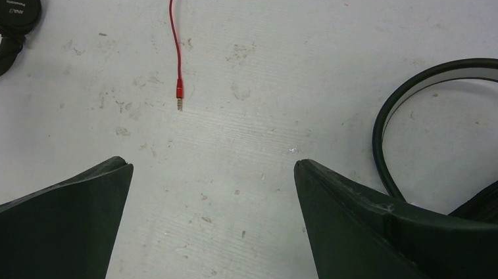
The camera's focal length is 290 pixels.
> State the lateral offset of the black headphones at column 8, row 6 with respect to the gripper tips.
27.5 centimeters to the left.
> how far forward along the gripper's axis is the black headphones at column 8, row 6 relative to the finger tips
Roughly 28.5 centimeters.
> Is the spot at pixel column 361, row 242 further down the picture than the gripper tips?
Yes.
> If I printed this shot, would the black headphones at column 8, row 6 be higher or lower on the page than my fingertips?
Higher.
